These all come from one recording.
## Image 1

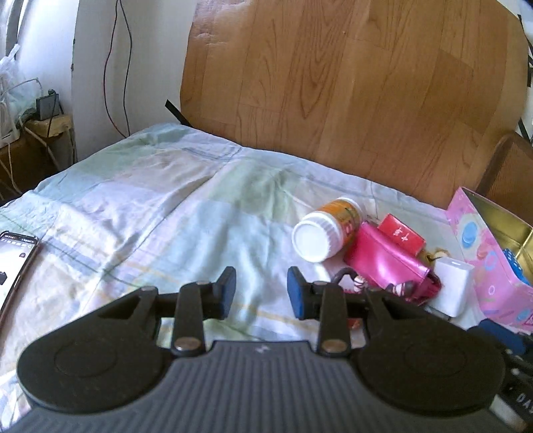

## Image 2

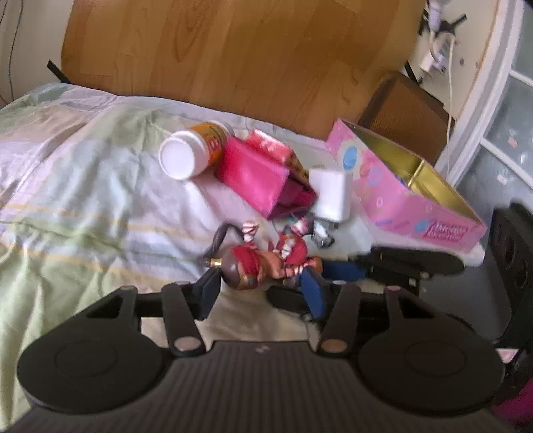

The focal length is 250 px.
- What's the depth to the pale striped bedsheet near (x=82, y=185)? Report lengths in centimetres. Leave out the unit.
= 18.5
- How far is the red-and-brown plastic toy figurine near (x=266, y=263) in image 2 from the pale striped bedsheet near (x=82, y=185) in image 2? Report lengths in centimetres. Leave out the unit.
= 18.0
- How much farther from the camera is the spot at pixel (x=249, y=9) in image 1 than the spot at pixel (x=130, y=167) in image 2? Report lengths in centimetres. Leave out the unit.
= 12.7
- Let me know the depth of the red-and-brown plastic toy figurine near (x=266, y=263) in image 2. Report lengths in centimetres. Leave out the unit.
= 15.2
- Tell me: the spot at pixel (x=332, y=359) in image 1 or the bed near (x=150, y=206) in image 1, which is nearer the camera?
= spot at pixel (x=332, y=359) in image 1
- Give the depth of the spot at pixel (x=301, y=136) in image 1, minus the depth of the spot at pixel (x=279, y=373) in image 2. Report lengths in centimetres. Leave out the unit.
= 43.2
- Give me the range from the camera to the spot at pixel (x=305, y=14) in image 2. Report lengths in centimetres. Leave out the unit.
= 36.7
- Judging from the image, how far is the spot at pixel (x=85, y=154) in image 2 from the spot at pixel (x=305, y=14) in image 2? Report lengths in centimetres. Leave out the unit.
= 45.7
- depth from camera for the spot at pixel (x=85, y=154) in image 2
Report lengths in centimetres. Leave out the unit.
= 21.9
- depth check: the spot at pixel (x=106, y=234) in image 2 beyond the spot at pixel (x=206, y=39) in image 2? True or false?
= false
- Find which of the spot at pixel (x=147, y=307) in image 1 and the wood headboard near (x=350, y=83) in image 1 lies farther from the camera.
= wood headboard near (x=350, y=83) in image 1
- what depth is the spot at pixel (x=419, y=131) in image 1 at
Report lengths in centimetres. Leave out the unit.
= 40.3
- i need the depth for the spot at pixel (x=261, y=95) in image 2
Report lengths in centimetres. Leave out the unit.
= 48.5
